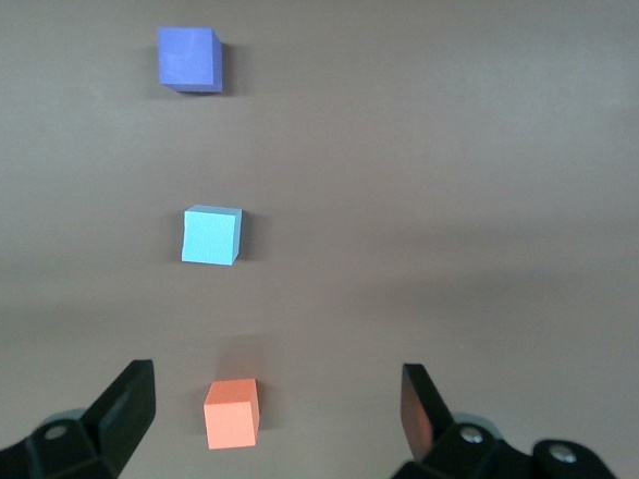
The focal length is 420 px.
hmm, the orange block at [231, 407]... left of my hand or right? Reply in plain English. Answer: I'd say left.
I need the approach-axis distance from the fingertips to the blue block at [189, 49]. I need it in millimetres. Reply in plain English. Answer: Approximately 328 millimeters.
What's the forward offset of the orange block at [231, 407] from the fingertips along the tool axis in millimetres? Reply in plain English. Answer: About 353 millimeters.
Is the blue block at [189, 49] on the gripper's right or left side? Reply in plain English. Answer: Left, no doubt.
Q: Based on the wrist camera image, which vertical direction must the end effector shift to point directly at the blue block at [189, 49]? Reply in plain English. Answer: Up, in the camera frame.
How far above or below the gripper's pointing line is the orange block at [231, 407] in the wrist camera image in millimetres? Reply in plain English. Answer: That's 225 millimeters down, gripper frame.
